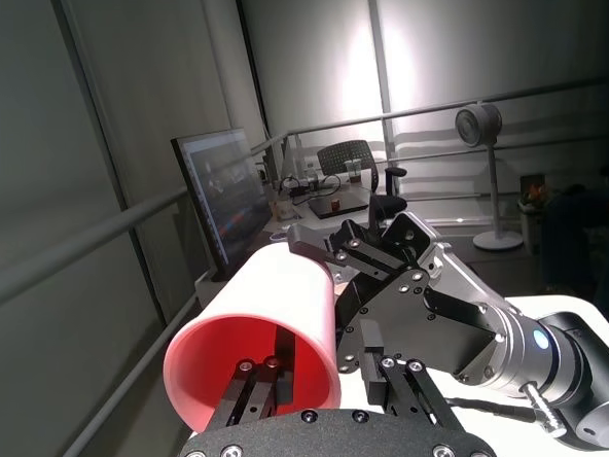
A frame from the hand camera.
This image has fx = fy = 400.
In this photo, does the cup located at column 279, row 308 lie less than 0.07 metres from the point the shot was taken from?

Nope.

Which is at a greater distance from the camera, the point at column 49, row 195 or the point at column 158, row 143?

The point at column 158, row 143.

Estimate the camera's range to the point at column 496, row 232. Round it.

3.0 metres.

